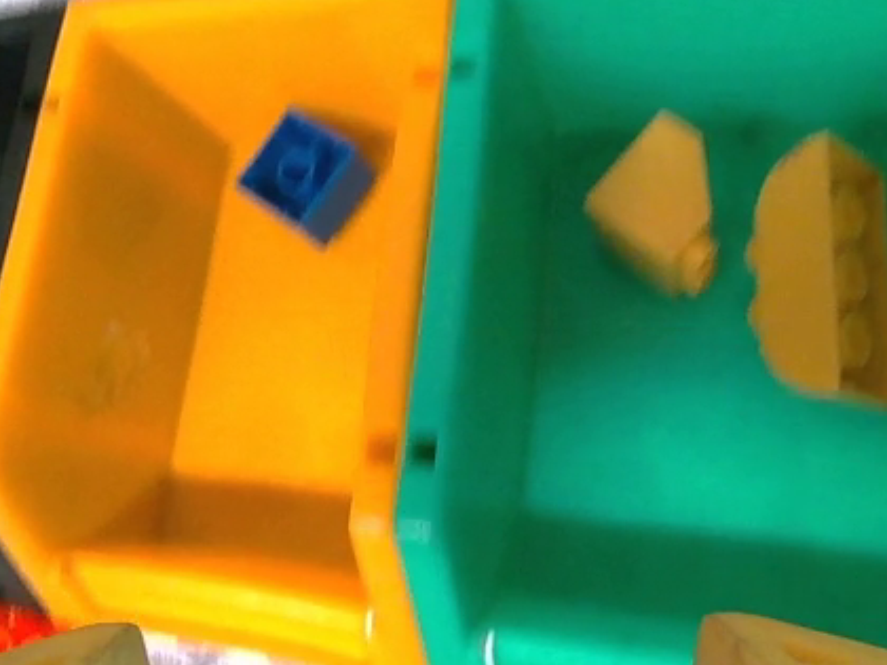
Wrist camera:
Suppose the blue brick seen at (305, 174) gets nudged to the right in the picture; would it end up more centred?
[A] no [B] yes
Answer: B
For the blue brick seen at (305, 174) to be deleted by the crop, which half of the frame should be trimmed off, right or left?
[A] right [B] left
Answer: B
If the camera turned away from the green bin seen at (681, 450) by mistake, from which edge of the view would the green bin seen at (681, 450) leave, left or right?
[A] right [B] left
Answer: A
